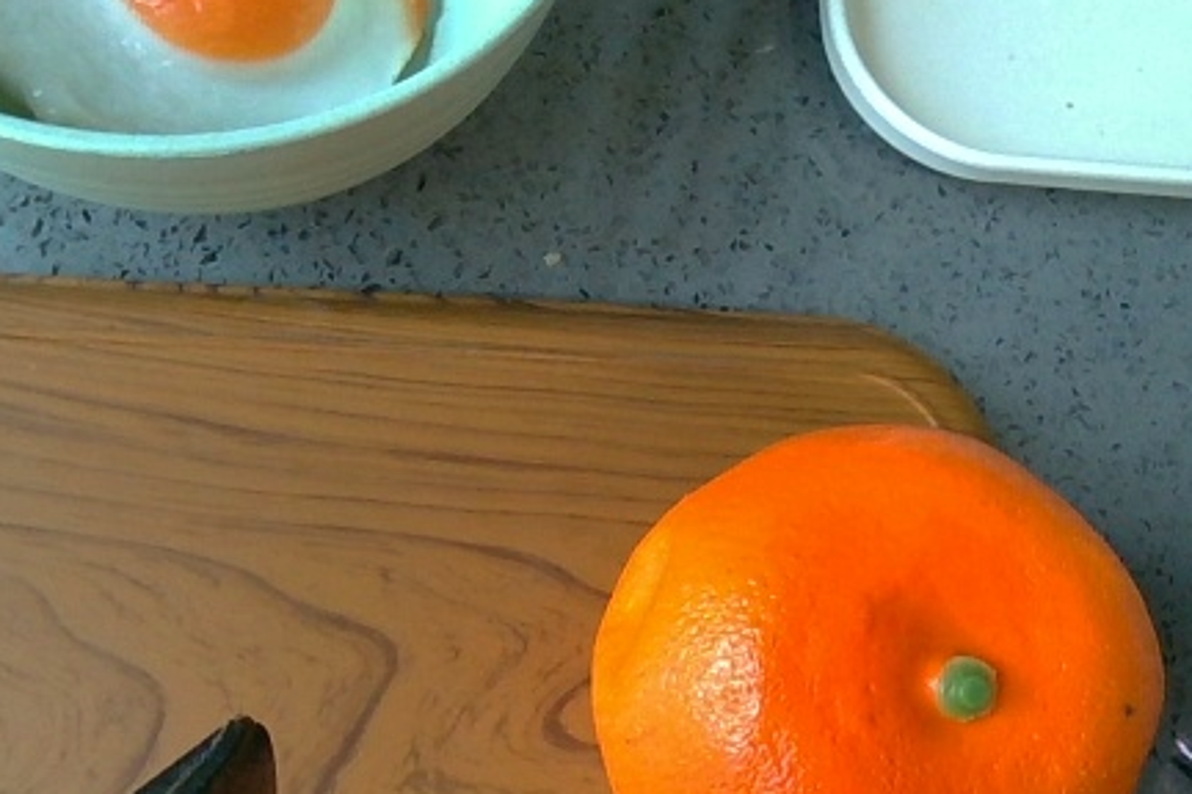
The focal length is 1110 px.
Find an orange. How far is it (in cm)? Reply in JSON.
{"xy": [876, 663], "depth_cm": 12.8}
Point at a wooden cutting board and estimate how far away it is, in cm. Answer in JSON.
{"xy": [53, 527], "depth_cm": 17.5}
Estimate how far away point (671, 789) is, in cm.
13.5
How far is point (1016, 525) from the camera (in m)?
0.136
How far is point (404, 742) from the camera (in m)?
0.177
